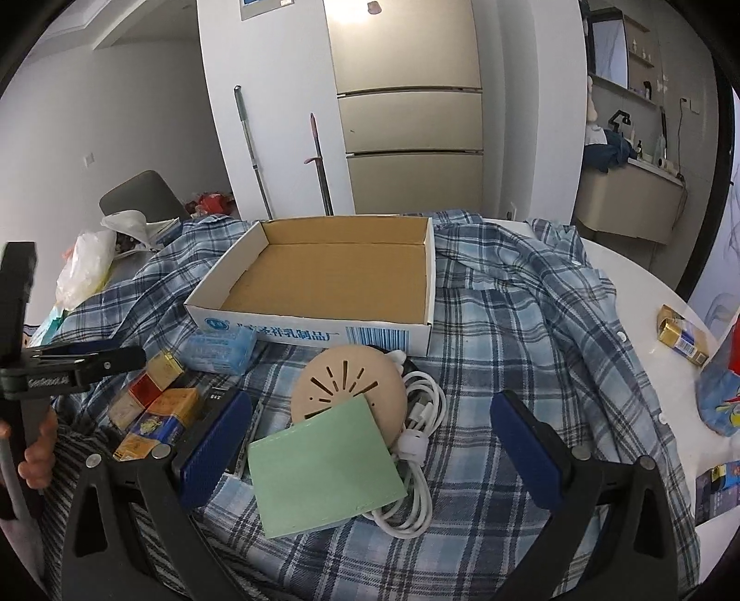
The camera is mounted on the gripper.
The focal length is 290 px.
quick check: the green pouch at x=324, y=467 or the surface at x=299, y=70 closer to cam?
the green pouch at x=324, y=467
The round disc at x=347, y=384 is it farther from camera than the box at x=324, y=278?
no
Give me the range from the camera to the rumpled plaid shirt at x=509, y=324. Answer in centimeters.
24.6cm
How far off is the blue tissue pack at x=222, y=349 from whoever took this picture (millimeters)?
216mm
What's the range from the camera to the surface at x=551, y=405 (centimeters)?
17.6cm
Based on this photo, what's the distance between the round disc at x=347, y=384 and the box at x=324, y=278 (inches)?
6.7in
